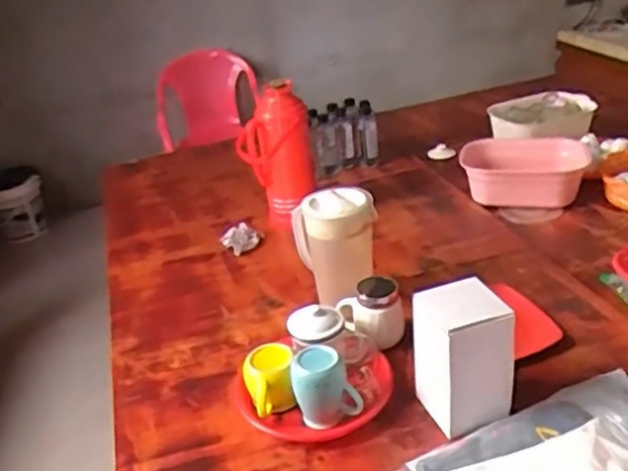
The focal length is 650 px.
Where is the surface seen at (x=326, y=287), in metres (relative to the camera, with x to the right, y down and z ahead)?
(0.025, 0.102, 1.279)

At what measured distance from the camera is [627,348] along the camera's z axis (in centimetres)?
109.3

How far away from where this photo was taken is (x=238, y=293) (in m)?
1.392

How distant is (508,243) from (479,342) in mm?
600

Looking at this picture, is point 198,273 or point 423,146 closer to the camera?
point 198,273

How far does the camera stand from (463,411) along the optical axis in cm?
95.9

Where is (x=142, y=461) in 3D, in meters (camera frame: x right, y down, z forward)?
(-0.264, 0.349, 0.999)

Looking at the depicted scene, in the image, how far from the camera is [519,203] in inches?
64.52

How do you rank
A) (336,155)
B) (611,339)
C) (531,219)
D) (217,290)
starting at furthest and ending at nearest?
(336,155) → (531,219) → (217,290) → (611,339)

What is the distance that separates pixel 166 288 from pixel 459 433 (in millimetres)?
763

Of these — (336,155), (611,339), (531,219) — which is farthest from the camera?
(336,155)

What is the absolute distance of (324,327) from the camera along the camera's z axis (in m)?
1.072

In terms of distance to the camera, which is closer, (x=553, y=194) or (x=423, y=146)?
(x=553, y=194)

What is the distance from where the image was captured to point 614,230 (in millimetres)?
1478

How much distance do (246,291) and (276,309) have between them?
115 millimetres

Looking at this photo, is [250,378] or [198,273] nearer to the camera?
[250,378]

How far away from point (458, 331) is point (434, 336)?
86mm

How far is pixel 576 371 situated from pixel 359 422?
38.8 centimetres

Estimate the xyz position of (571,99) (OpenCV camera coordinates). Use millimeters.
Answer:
(781, -413, 1978)

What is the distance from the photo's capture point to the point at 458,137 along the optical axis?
90.15 inches

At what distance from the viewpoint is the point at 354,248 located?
1.201 m

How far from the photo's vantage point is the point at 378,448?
964 millimetres

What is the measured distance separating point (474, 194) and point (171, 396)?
952mm
